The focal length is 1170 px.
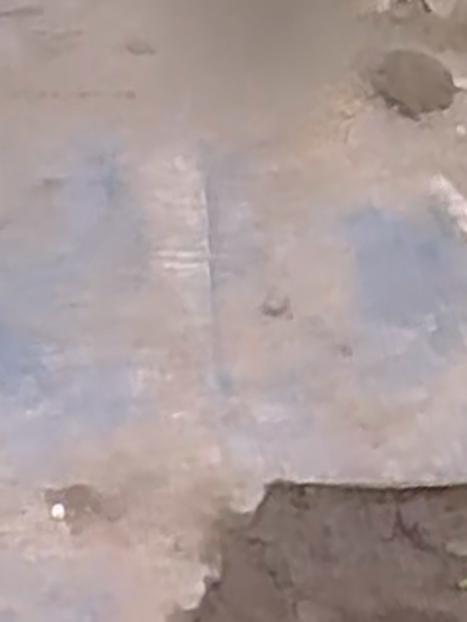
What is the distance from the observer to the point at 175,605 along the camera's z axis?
1.573 ft

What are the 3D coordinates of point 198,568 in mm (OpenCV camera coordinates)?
(-14, 101, 486)

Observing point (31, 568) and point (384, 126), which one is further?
point (384, 126)

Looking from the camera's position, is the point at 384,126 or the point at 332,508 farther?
the point at 384,126

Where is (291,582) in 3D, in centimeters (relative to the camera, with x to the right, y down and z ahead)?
(2.3, 10.8, 49.8)

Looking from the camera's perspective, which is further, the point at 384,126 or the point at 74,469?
the point at 384,126

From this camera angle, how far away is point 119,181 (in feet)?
1.829

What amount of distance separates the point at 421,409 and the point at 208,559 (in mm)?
111

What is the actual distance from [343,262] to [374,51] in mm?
120

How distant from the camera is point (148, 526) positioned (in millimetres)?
491

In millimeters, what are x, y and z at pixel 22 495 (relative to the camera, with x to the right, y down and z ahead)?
(-86, 74, 489)

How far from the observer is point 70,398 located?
50.9cm

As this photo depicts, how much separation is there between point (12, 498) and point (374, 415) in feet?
0.513

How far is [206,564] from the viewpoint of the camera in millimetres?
487

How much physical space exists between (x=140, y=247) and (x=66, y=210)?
41mm

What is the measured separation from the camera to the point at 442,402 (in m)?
0.520

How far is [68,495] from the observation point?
19.35 inches

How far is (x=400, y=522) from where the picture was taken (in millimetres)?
508

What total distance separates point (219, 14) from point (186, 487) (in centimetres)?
24.7

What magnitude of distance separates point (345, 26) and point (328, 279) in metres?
0.144

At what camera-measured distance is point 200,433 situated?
0.512m
